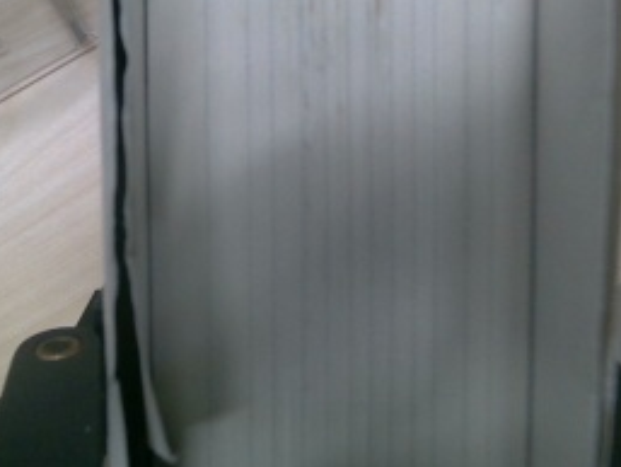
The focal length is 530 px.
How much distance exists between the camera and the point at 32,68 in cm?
24.1

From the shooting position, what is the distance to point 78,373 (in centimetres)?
6.5

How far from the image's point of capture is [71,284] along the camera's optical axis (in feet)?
0.826

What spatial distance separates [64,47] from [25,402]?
234 mm

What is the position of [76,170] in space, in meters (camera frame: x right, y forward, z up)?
(-0.118, 0.249, 0.032)

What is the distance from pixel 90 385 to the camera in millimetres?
63

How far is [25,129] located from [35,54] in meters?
0.037

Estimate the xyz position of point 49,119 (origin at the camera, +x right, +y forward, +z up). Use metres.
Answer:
(-0.130, 0.245, 0.057)

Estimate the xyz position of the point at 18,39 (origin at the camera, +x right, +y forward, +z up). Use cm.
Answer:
(-14.4, 23.8, 9.6)

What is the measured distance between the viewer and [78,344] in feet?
0.233

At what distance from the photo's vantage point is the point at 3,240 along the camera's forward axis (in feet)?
0.797

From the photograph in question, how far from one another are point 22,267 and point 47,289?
0.053 feet

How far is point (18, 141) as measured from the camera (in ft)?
0.794

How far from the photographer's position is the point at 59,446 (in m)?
0.053

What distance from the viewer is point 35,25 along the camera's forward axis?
0.787 ft
